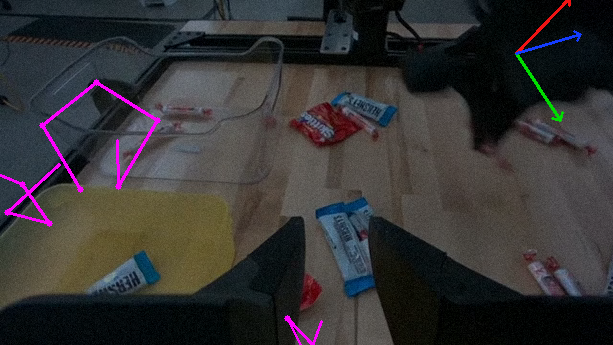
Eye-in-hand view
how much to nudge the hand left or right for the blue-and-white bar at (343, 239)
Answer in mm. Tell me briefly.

Roughly 22 millimeters to the right.

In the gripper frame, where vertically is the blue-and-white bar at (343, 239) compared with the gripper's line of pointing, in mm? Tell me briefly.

You need 105 millimeters down.

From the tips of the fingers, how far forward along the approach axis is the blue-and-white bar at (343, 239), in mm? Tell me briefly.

165 millimeters from the fingertips.

